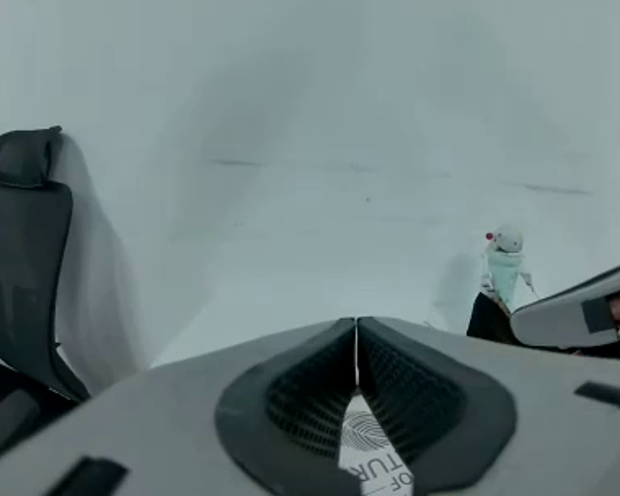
Q: From the camera's point of view, which is nearer: the spot at pixel (204, 315) or the spot at pixel (493, 289)?
A: The spot at pixel (493, 289).
Q: Depth of the spot at pixel (400, 168) from the viewer?
A: 48.8 cm.
Q: depth of the spot at pixel (222, 281)
A: 59.5 cm.
Q: need distance the spot at pixel (212, 173) to the spot at pixel (400, 168)
A: 41.8 cm.
Q: What depth would a depth sensor at the camera report for the spot at pixel (284, 7)?
A: 40.2 cm.
Q: The spot at pixel (212, 173) — depth?
A: 52.7 cm.
Q: Give an estimate of the distance between the spot at pixel (222, 281) and the spot at pixel (204, 315).
A: 9.9 cm.
Q: Let me know the depth of the spot at pixel (516, 54).
A: 36.9 cm.
